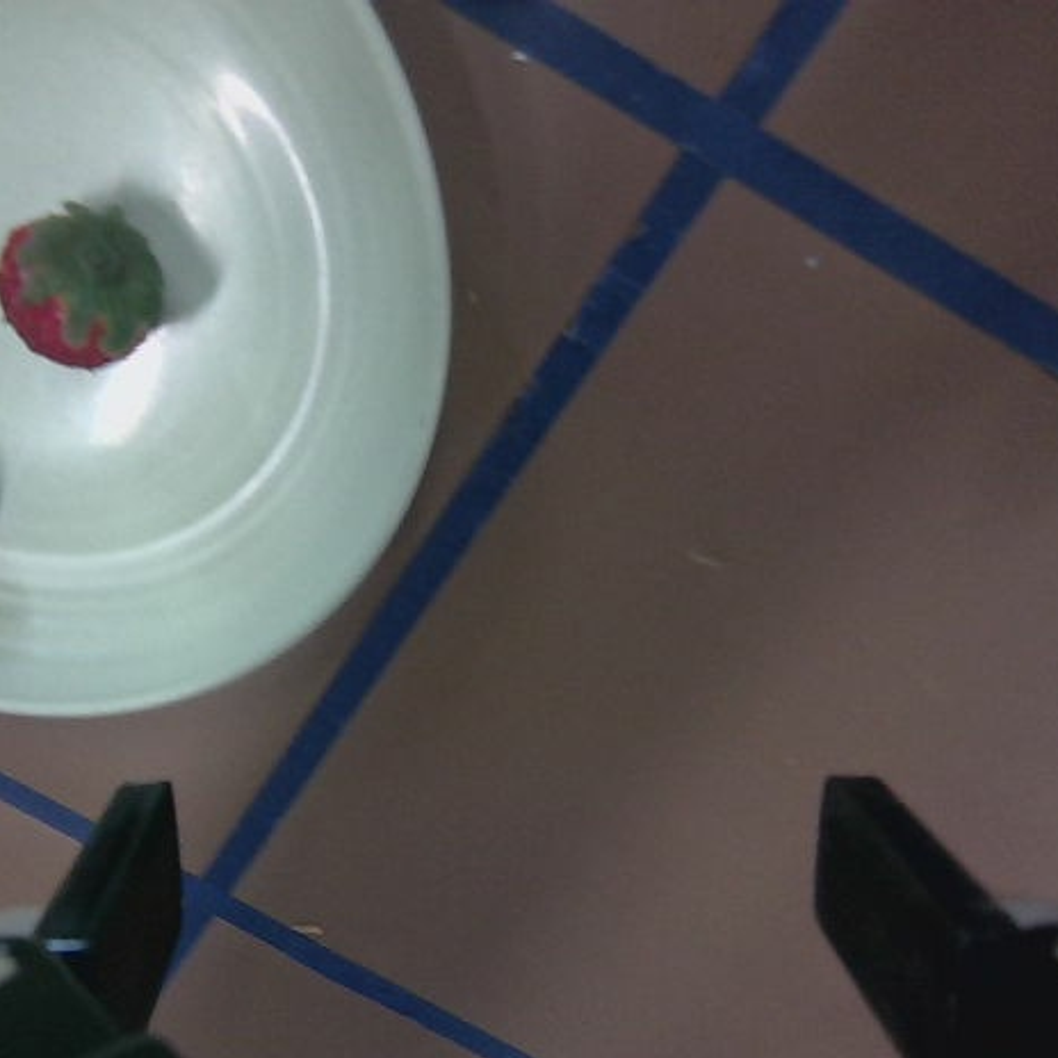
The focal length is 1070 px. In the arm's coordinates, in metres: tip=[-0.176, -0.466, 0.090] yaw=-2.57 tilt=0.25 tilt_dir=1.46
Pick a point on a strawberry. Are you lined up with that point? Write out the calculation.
Strawberry: pixel (76, 274)
Where the gripper would land: (538, 562)
Offset right in the picture: about -0.088 m
Offset up in the picture: about 0.067 m
Picture right, in the arm's axes = (cos(yaw), sin(yaw)) = (cos(-2.57), sin(-2.57)) = (-0.841, -0.541)
Picture up, in the arm's axes = (-sin(yaw), cos(yaw)) = (0.541, -0.841)
Move = offset right * picture right + offset up * picture up = -0.088 * (-0.841, -0.541) + 0.067 * (0.541, -0.841) = (0.110, -0.009) m
New position = tip + move = (-0.176, -0.466) + (0.110, -0.009) = (-0.066, -0.475) m
Distance to move = sqrt(0.110^2 + (-0.009)^2) = 0.110 m
Lined up (within 0.02 m)? 0.110 >= 0.02, so no
